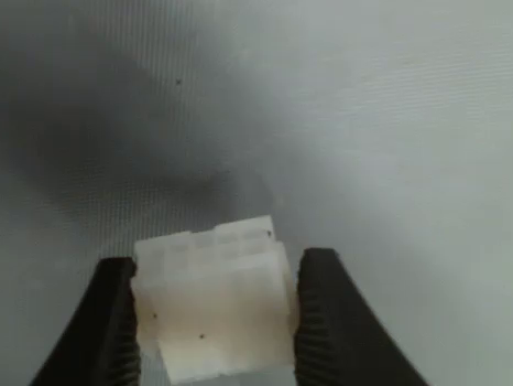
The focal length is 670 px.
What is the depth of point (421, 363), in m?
0.173
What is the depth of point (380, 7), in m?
0.135
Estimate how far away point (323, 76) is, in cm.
14.1
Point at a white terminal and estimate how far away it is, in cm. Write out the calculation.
Pixel: (215, 289)
Edge pixels: (137, 316), (294, 287)
Apparent size = √((294 - 137)² + (316 - 287)²) = 160 px
Real size ≈ 2.8 cm
Distance = focal length · real size / apparent size = 670 · 2.8 / 160 = 11.7 cm
